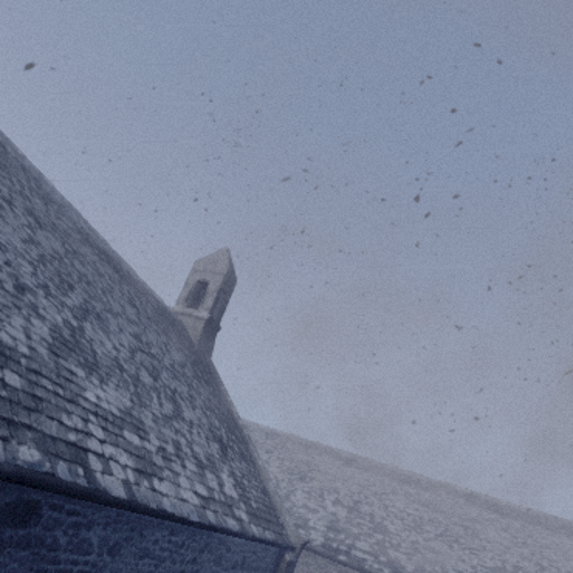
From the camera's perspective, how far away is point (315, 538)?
23.8 m

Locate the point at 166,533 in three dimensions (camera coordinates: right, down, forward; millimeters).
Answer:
(-2175, 4466, 8307)

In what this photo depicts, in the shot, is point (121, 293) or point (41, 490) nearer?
point (41, 490)

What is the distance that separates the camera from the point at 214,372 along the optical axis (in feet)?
62.9

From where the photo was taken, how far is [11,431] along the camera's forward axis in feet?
17.2

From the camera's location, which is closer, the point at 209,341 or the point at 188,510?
the point at 188,510

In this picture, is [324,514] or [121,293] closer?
[121,293]

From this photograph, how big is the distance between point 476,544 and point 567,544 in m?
4.86

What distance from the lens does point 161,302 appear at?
17763 mm

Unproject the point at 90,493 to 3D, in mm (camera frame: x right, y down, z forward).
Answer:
(-2585, 2729, 6042)

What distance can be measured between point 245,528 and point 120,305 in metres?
6.37

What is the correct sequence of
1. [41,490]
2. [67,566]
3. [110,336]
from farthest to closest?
1. [110,336]
2. [67,566]
3. [41,490]

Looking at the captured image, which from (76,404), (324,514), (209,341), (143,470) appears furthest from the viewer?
(324,514)

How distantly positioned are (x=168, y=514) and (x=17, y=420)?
3.56m

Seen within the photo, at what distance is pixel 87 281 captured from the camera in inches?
433

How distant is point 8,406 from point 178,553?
203 inches

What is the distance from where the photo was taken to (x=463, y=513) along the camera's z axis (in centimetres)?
2712

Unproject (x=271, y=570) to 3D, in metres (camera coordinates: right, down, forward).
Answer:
(-0.48, 8.78, 14.34)

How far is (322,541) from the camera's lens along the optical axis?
2363cm

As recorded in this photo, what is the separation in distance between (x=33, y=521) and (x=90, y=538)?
1.27m

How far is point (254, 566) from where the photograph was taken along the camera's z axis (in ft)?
42.2

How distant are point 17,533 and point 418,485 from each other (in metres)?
27.9

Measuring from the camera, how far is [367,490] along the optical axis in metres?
28.2
